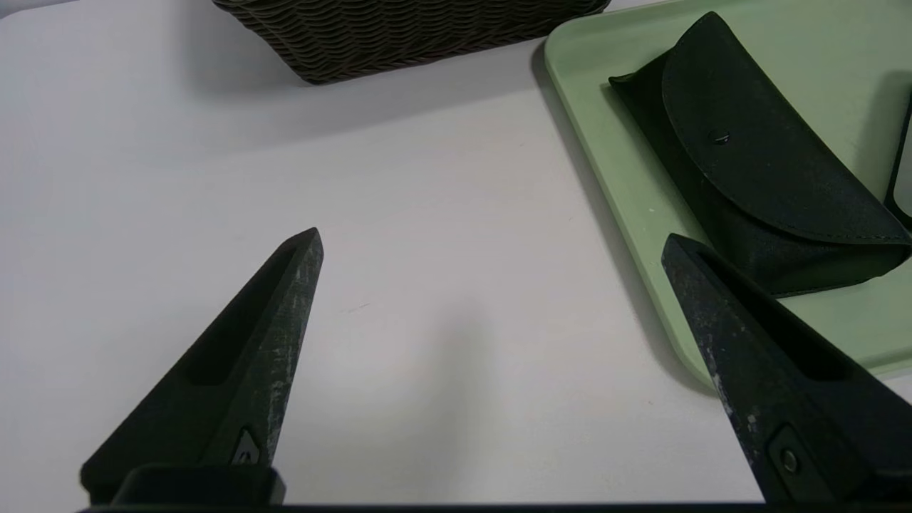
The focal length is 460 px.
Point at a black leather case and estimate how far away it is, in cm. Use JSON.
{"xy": [796, 223], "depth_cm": 21.5}
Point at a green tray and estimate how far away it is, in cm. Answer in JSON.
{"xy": [828, 45], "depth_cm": 31.2}
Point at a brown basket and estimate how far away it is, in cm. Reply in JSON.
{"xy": [340, 40], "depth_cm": 28.5}
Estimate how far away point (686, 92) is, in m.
0.257
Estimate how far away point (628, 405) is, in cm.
21.5
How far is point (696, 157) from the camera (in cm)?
24.1
